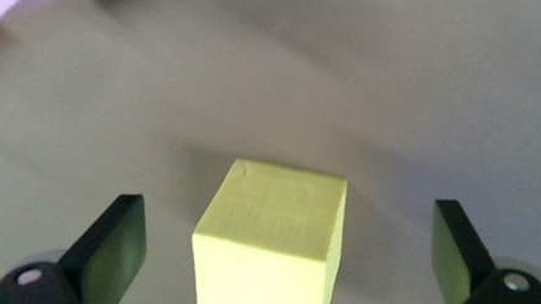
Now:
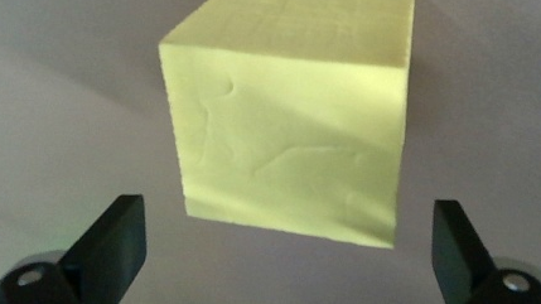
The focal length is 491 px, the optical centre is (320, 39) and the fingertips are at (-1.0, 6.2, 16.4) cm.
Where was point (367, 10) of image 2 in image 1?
[313, 205]
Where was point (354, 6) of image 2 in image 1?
[306, 201]
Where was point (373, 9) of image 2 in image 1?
[317, 204]
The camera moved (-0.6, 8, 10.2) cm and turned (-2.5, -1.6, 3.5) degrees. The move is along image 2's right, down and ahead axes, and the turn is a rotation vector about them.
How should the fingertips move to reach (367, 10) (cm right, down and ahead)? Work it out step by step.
Match in image 1: (313, 205)
Lens distortion: small
Corrected for the turn = (313, 205) rotated by (2.5, 1.6, -3.5) degrees = (336, 181)
Disparity in y = 181 − 10 = 171 px
Pixels from centre = 181 − 39 = 142 px
Depth = (focal length × move down − pixels from centre × move ahead) / disparity = (491 × 8 − 142 × 10.2) / 171 = (3928 − 1448.4) / 171 = 2479.6 / 171 = 14.5 cm
Right of the camera = (x − centre x) × depth / focal length = (367 − 320) × 14.5 / 491 = 1.4 cm
Down from the camera = (y − centre y) × depth / focal length = (10 − 39) × 14.5 / 491 = -0.9 cm
From the fingertips = (right, down, depth) − fingertips = (1.4, -0.9, 14.5) − (-1.0, 6.2, 16.4) = (2.4, -7.1, -1.9) cm
Between the fingers? no
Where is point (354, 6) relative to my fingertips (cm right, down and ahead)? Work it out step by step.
Match in image 1: (306, 201)
Lens distortion: small
Corrected for the turn = (306, 201) rotated by (2.5, 1.6, -3.5) degrees = (329, 178)
Disparity in y = 178 − 6 = 172 px
Pixels from centre = 178 − 39 = 139 px
Depth = (focal length × move down − pixels from centre × move ahead) / disparity = (491 × 8 − 139 × 10.2) / 172 = (3928 − 1417.8) / 172 = 2510.2 / 172 = 14.6 cm
Right of the camera = (x − centre x) × depth / focal length = (354 − 320) × 14.6 / 491 = 1.0 cm
Down from the camera = (y − centre y) × depth / focal length = (6 − 39) × 14.6 / 491 = -1.0 cm
From the fingertips = (right, down, depth) − fingertips = (1.0, -1.0, 14.6) − (-1.0, 6.2, 16.4) = (2.0, -7.2, -1.8) cm
Between the fingers? no
